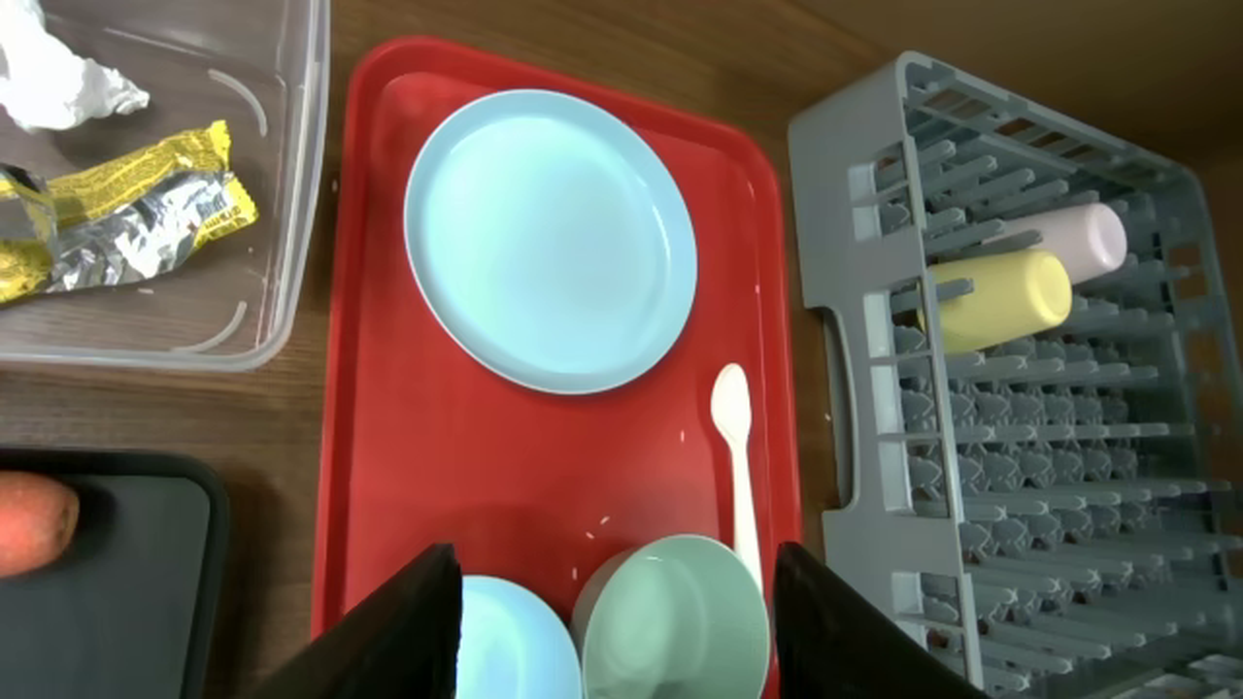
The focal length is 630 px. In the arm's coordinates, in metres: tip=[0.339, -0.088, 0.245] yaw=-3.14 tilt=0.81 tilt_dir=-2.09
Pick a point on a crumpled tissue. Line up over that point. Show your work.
Crumpled tissue: at (68, 80)
Where the gripper would land: (382, 513)
Offset right in the picture ≈ -0.145 m
Offset up in the picture ≈ 0.176 m
Picture right, in the arm's axes = (cos(yaw), sin(yaw)) = (cos(-3.14), sin(-3.14)) = (-1.000, -0.002)
Picture up, in the arm's axes = (-sin(yaw), cos(yaw)) = (0.002, -1.000)
Move = offset right * picture right + offset up * picture up = -0.145 * (-1.000, -0.002) + 0.176 * (0.002, -1.000) = (0.145, -0.176) m
New position = tip + move = (0.339, -0.088) + (0.145, -0.176) = (0.484, -0.264) m
Distance to move = sqrt(0.145^2 + (-0.176)^2) = 0.228 m
Already lined up (within 0.02 m)? 0.228 >= 0.02, so no
